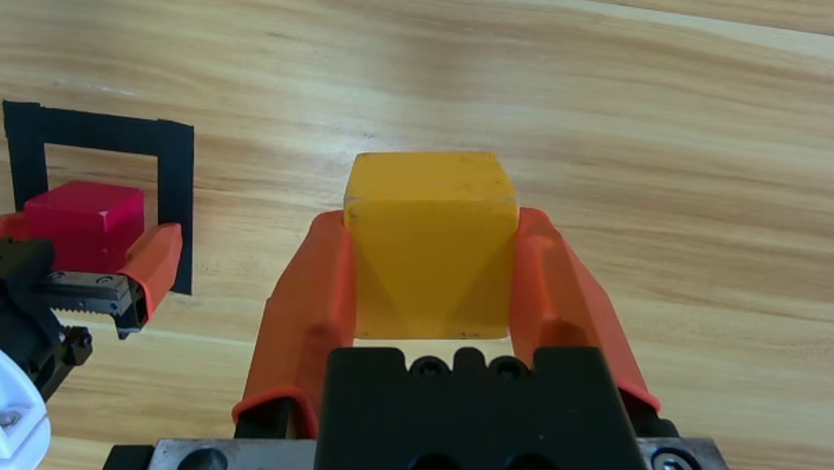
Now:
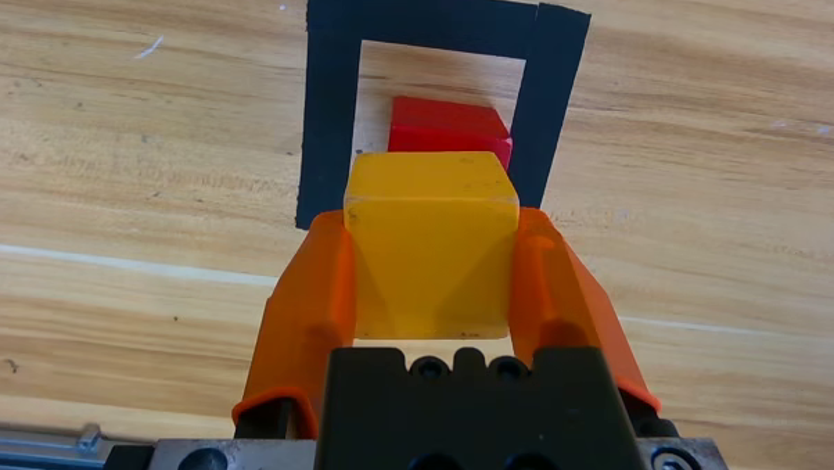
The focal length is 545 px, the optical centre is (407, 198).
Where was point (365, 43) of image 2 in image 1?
[46, 145]
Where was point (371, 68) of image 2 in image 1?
[54, 162]
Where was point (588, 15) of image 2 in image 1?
[191, 127]
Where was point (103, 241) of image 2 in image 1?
out of view
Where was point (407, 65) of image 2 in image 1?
[78, 160]
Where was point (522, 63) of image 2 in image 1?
[155, 158]
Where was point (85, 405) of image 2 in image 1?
out of view
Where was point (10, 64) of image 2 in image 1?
out of view
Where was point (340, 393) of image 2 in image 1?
on the gripper
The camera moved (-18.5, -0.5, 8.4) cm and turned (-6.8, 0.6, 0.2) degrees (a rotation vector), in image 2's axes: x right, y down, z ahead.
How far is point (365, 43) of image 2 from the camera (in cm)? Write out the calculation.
Same point in image 1: (46, 145)
Lens distortion: small
Without the rotation = (46, 145) rotated by (6.8, -0.6, -0.2) degrees = (31, 79)
Shift in x = 31 - 365 = -334 px
Pixels from centre = 31 - 407 = -376 px
Depth = (focal length * move right - pixels from centre * move ahead) / shift = (545 * (-18.5) - (-376) * 8.4) / (-334) = (-10082.5 - (-3158.4)) / (-334) = -6924.1 / (-334) = 20.7 cm
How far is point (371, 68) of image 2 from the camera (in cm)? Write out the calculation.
Same point in image 1: (54, 162)
Lens distortion: small
Without the rotation = (54, 162) rotated by (6.8, -0.6, -0.2) degrees = (40, 97)
Shift in x = 40 - 371 = -331 px
Pixels from centre = 40 - 407 = -367 px
Depth = (focal length * move right - pixels from centre * move ahead) / shift = (545 * (-18.5) - (-367) * 8.4) / (-331) = (-10082.5 - (-3082.8)) / (-331) = -6999.7 / (-331) = 21.1 cm
